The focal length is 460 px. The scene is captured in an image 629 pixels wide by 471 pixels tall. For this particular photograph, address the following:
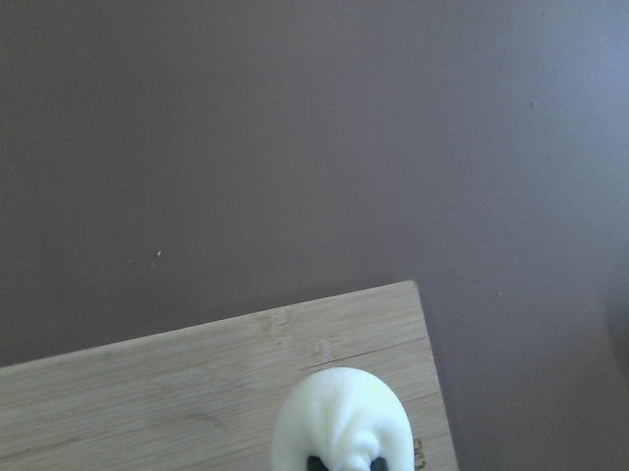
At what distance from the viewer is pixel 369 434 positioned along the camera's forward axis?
14.7 centimetres

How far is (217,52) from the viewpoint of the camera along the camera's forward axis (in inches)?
11.34

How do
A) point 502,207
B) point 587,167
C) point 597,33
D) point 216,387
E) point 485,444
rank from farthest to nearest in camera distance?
1. point 597,33
2. point 587,167
3. point 502,207
4. point 485,444
5. point 216,387

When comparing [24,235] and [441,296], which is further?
[441,296]

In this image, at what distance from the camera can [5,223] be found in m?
0.24

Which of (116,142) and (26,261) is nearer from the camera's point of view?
(26,261)

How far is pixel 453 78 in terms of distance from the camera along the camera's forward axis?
32.9 centimetres

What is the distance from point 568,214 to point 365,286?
16.8cm

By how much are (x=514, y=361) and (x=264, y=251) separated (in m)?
0.18

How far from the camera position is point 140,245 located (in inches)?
10.02

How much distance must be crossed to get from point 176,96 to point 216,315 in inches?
5.26

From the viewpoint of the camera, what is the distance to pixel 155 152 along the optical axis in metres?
0.27

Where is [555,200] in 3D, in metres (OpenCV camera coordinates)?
(0.175, -0.027, 0.331)

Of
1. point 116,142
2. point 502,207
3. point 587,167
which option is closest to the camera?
point 116,142

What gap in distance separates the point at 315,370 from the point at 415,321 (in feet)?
0.22

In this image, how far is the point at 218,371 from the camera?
0.24 metres

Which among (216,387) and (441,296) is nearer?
(216,387)

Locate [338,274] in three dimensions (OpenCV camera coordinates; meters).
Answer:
(0.014, 0.022, 0.280)

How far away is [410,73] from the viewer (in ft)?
1.05

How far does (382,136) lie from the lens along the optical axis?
0.31 metres

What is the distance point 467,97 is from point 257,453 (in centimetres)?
27.1

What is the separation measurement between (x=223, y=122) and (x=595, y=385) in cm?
30.3

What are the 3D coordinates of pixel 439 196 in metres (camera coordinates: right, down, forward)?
(0.084, -0.028, 0.308)
